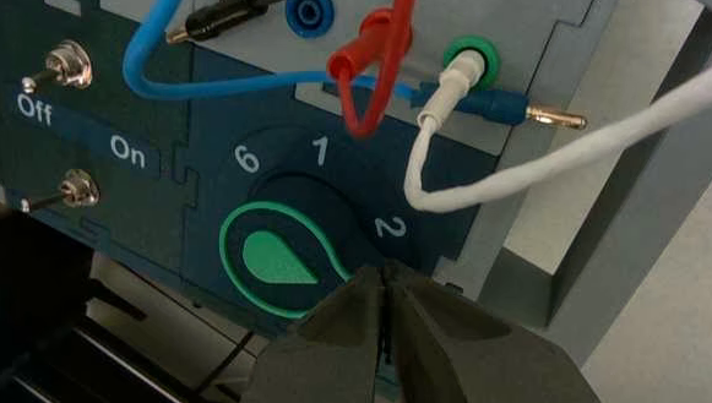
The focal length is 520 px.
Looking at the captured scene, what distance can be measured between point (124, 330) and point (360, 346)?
1.312 feet

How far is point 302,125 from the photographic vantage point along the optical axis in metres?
0.159

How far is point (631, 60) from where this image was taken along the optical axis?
0.639 ft

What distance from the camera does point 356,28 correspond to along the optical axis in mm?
137

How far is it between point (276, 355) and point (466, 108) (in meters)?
0.076

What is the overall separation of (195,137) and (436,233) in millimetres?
87

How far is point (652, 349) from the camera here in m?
0.244

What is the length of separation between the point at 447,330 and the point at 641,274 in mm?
74

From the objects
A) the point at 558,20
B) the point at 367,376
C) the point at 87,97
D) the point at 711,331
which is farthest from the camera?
the point at 711,331

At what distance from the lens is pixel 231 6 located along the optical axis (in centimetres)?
14.0

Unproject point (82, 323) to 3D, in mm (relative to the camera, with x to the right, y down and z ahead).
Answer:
(-212, 95, 403)

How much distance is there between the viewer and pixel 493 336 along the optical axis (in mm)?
91

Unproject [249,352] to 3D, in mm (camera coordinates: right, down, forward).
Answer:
(-95, 134, 468)

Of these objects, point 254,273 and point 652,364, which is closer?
point 254,273

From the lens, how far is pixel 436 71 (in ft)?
0.437

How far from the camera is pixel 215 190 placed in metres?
0.184

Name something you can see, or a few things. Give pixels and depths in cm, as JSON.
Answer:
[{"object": "knob", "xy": [276, 260], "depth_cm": 15.8}]

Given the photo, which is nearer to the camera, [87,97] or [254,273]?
[254,273]
